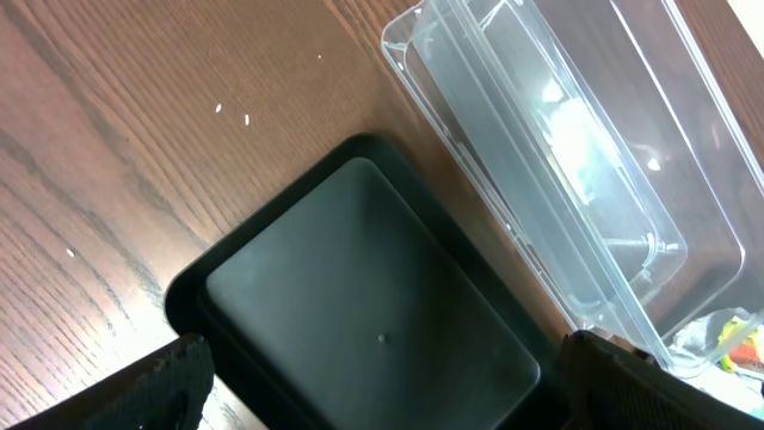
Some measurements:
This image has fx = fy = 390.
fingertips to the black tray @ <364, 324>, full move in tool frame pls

left 1.5cm; down 13.6cm; forward 16.3cm

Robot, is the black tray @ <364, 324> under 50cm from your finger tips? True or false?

true

